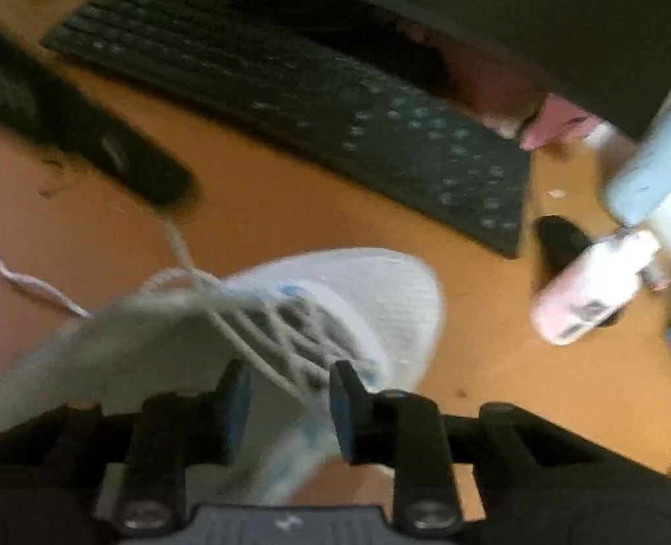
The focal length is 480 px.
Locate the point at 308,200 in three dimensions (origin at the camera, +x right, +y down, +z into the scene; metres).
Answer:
(-0.019, -0.050, 0.341)

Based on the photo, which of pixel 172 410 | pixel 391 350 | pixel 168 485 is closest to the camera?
pixel 168 485

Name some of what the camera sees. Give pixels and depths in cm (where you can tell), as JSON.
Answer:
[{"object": "black keyboard", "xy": [302, 108], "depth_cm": 36.1}, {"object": "black mouse", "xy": [560, 239], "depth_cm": 38.4}, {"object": "pink bottle", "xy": [589, 291], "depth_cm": 29.9}, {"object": "white mesh sneaker", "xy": [321, 298]}]

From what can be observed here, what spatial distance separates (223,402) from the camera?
9.8cm

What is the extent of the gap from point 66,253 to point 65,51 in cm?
19.6

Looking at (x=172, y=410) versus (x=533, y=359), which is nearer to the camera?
(x=172, y=410)

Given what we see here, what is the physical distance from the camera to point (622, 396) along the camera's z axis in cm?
34.0

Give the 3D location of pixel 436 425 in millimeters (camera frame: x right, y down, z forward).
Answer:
(20, 30, 90)

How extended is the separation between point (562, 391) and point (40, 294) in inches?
13.80

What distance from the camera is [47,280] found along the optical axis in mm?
245

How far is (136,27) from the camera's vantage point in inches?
13.90

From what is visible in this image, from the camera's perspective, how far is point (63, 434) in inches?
2.95

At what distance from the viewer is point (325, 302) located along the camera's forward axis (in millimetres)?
218

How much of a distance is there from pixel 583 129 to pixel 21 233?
0.598 m

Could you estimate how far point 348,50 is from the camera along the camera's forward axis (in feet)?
1.410

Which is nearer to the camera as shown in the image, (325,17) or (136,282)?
(136,282)

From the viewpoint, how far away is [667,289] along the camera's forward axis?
44.9cm

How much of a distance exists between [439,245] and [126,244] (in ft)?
0.719
